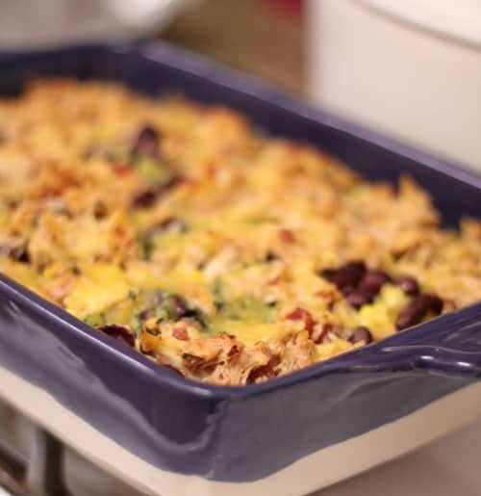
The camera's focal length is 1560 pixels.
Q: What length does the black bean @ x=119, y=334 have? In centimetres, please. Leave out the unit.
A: 1.2
